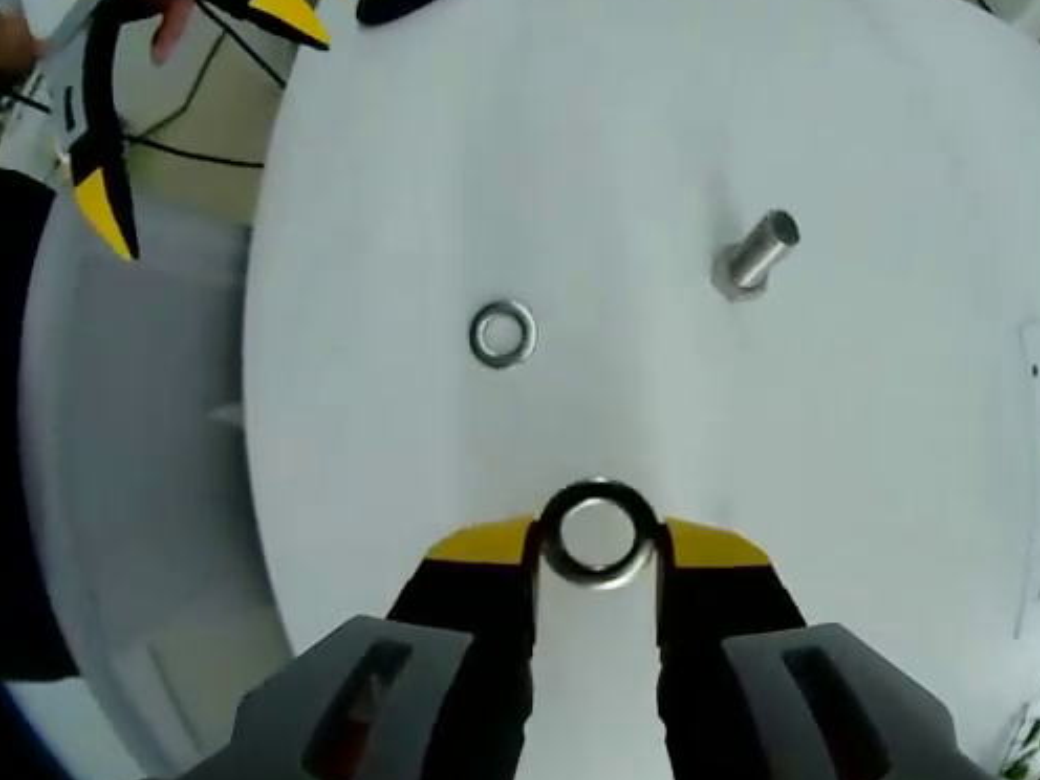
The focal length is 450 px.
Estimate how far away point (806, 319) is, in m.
0.226
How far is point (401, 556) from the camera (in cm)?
20.5
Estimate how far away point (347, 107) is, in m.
0.262
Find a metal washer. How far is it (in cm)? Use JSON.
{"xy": [504, 309], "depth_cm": 22.8}
